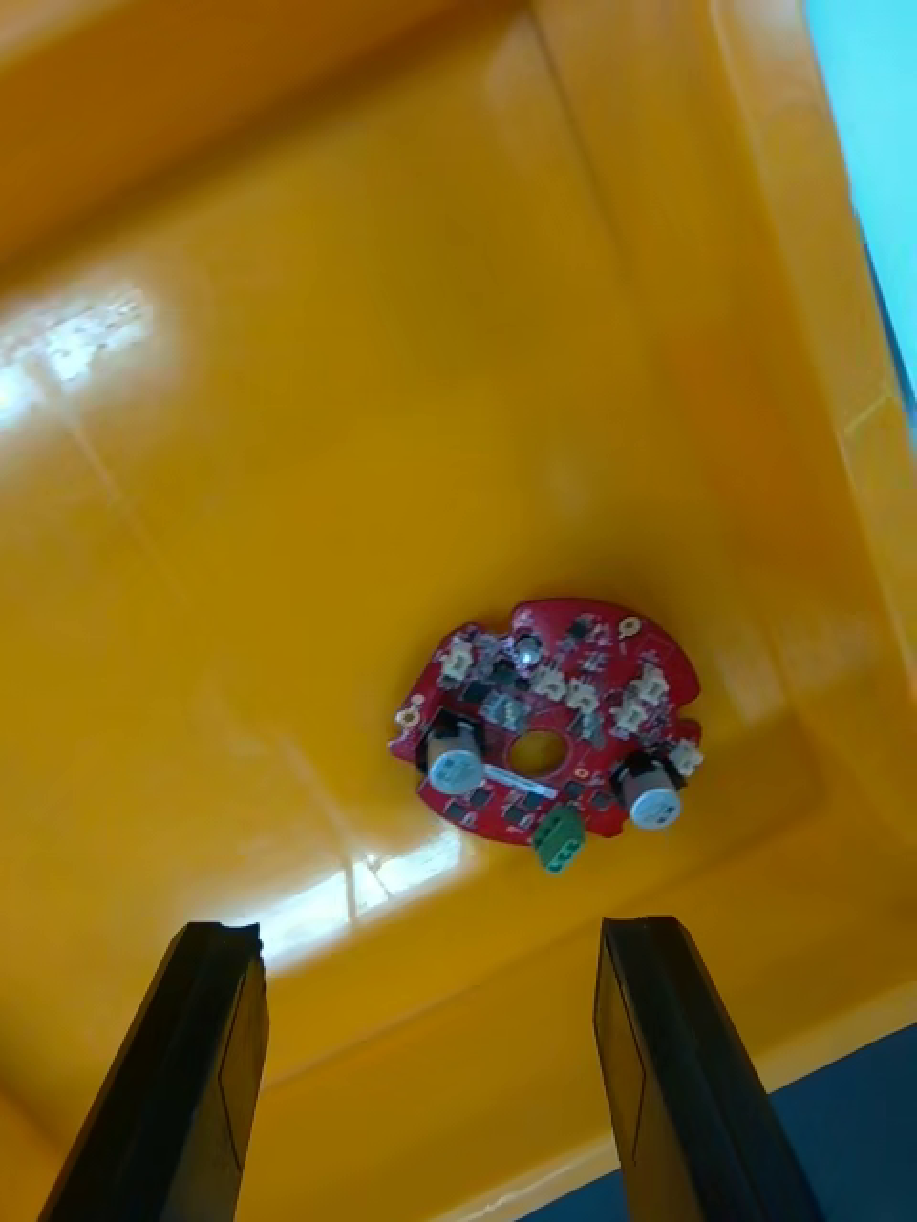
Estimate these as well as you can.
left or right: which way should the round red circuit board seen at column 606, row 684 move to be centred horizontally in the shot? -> Left
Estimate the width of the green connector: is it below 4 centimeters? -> Yes
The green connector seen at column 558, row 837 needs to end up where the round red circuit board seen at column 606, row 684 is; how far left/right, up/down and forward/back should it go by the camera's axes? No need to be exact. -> 1 centimeter to the right, 5 centimeters up, 1 centimeter back
